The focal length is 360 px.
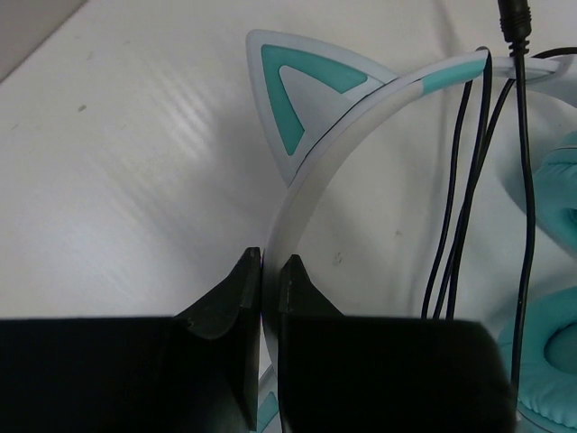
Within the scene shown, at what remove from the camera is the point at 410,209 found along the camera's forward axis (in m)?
0.176

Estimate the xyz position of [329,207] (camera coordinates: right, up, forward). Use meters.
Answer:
(0.020, 0.006, 0.171)

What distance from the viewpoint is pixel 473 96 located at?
0.167m

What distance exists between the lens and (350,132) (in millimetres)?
117

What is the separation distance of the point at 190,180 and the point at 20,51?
0.260 ft

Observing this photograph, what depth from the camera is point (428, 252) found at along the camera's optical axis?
0.601 ft

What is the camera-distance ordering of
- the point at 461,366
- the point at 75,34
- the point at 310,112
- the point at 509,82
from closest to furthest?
the point at 461,366 → the point at 310,112 → the point at 75,34 → the point at 509,82

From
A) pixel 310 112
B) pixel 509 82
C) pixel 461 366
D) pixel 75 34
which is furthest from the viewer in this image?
pixel 509 82

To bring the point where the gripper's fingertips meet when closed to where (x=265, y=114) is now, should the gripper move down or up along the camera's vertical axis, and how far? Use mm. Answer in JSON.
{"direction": "up", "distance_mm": 52}

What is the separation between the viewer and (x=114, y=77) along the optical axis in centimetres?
14.6

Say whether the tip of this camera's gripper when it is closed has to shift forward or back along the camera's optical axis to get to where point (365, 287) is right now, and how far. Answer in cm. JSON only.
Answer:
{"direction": "forward", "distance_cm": 3.4}

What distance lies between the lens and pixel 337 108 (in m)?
0.119

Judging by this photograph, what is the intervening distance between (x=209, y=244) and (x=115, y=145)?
0.060 meters

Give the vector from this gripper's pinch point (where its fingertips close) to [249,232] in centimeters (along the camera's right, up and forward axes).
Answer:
(-1.3, 1.1, 1.9)

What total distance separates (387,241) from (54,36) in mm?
170

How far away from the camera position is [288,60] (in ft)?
0.386

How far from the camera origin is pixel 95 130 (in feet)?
0.490

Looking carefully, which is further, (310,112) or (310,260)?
(310,260)

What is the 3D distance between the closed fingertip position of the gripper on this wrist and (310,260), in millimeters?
31

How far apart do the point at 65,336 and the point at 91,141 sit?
0.461ft

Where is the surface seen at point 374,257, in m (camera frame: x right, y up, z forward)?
(0.044, -0.019, 0.180)

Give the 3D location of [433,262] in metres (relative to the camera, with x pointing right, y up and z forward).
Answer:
(0.076, -0.022, 0.185)

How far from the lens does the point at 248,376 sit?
3.04 inches

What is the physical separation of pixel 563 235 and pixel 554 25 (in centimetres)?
9.8

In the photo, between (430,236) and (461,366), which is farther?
(430,236)

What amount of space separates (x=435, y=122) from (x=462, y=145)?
0.019 m

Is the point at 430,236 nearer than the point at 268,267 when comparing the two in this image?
No
